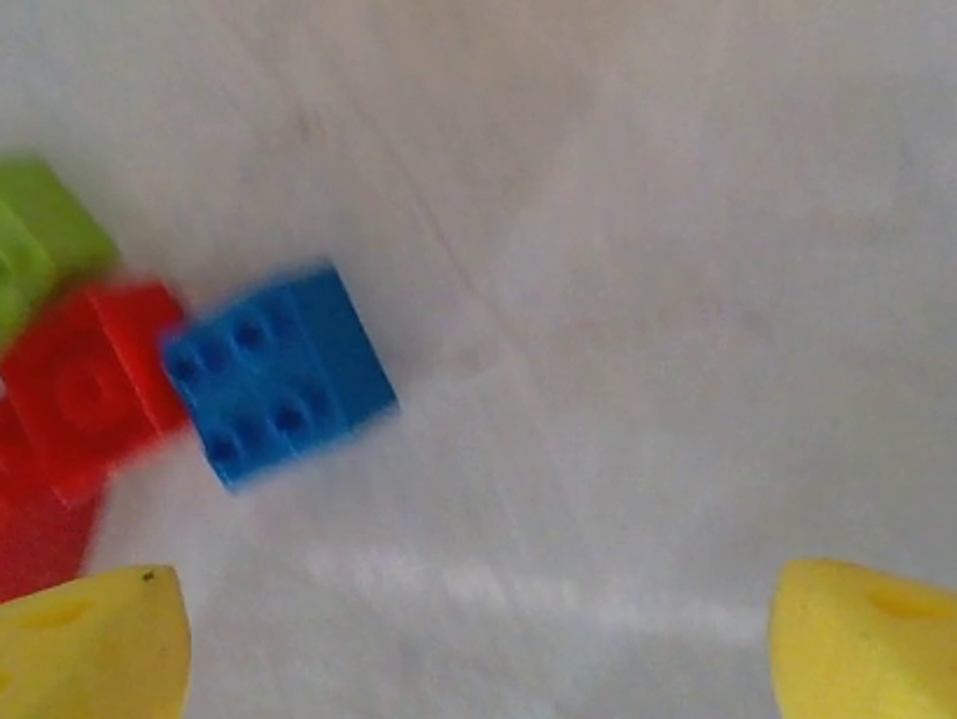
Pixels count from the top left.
After the green brick located at (x=1, y=243) and the blue brick located at (x=278, y=377) trade places, the blue brick located at (x=278, y=377) ends up on which side of where it started in the image, right or left?

Left.

Viewed upside down, would the green brick located at (x=1, y=243) look lower in the photo than the red brick located at (x=87, y=379)?

Yes.

If a person described the green brick located at (x=1, y=243) as being to the left of the blue brick located at (x=278, y=377) here, did they make an error?

No.

